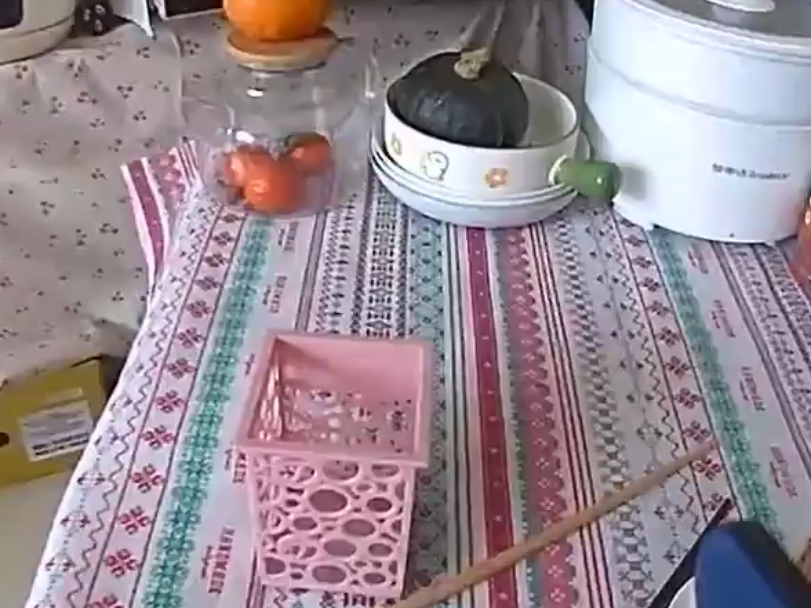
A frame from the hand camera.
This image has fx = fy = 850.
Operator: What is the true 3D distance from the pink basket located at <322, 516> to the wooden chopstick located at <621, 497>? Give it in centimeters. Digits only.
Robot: 17.4
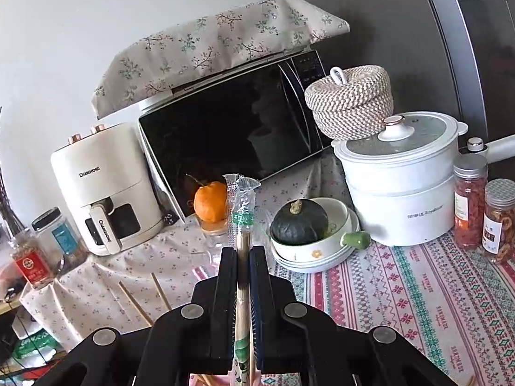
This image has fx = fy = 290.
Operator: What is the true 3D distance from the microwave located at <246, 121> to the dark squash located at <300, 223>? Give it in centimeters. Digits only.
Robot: 27.0
